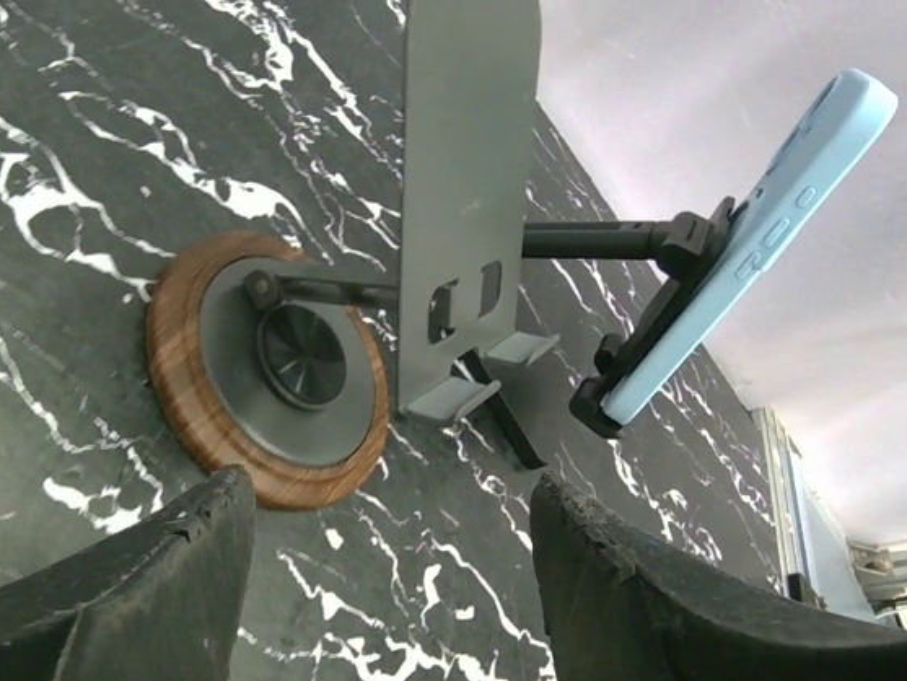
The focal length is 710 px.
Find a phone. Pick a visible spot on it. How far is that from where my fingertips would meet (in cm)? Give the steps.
Where the fingertips would meet: pixel (389, 481), depth: about 14.9 cm
Phone: pixel (847, 118), depth: about 21.9 cm
Ahead = object depth - fingertip depth = 21.9 - 14.9 = 7.0 cm
Right of the fingertips: about 14.3 cm
Down from the fingertips: about -10.5 cm
Straight-line distance = sqrt(ahead^2 + right^2 + down^2) = sqrt(7.0^2 + 14.3^2 + (-10.5)^2) = 19.1 cm
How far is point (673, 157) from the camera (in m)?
0.549
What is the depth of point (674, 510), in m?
0.458
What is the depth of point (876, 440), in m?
0.726
